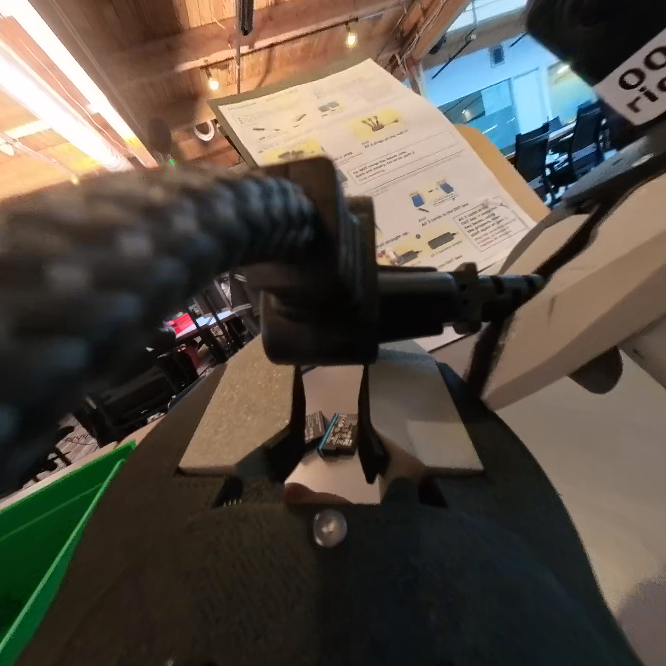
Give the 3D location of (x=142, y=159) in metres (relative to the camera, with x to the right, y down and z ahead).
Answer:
(-2.393, -2.175, 3.508)

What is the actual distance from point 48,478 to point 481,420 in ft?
2.729

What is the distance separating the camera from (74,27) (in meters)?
2.379

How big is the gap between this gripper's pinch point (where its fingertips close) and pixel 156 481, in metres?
0.110

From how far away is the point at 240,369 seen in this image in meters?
0.091

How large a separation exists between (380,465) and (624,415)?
254 millimetres

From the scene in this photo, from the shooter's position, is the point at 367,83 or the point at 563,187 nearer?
the point at 367,83

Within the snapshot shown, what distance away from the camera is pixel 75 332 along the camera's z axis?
0.099ft

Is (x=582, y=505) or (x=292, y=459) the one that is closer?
(x=292, y=459)

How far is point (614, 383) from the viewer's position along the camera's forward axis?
0.355 feet

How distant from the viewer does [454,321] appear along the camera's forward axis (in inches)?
3.43

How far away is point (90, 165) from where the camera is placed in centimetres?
376.4

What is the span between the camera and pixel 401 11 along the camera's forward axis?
4028 mm

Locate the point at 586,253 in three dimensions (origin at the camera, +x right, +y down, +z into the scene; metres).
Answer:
(0.075, -0.023, 0.083)

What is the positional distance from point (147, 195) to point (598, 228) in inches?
4.86

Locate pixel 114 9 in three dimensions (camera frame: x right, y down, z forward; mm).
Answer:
(-1922, -2842, 2455)

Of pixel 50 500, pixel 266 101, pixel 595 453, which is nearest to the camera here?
pixel 595 453

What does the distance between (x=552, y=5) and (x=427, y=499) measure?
187 mm

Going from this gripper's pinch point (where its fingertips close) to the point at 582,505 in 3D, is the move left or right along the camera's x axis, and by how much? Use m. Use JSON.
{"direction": "right", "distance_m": 0.156}

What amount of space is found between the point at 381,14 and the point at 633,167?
19.083 ft

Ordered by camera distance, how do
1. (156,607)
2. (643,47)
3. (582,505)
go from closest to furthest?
(156,607) → (643,47) → (582,505)

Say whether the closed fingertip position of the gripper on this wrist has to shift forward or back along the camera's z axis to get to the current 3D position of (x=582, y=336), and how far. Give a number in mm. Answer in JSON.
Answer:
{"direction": "back", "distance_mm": 82}

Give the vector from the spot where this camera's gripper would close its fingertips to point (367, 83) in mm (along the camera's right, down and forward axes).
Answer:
(57, -394, 304)

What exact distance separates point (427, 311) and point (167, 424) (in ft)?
0.254

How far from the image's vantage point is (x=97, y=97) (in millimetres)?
2361

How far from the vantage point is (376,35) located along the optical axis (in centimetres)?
423.1

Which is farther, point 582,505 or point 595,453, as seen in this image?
point 595,453
